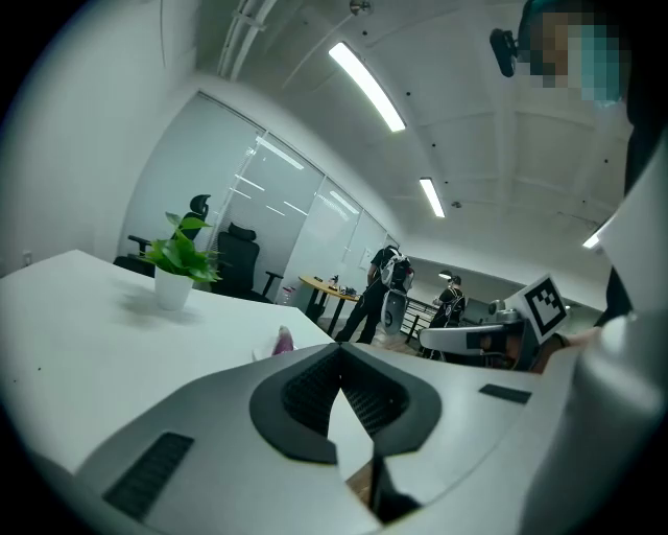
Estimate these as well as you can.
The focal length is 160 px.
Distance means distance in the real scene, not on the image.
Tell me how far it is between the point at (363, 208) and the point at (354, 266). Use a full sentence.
The point at (354, 266) lies at a distance from the point at (363, 208) of about 125 centimetres.

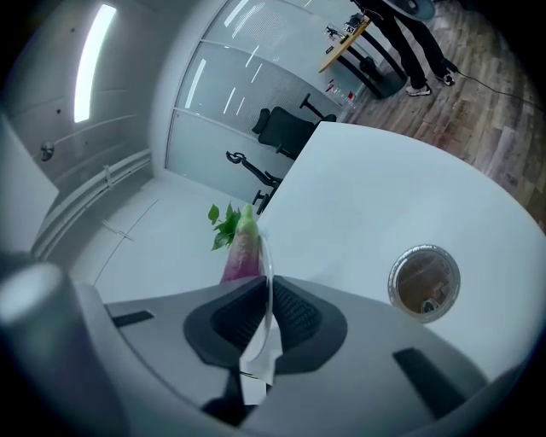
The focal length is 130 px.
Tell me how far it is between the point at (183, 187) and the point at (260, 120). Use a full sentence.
The point at (260, 120) lies at a distance from the point at (183, 187) of about 192 centimetres.

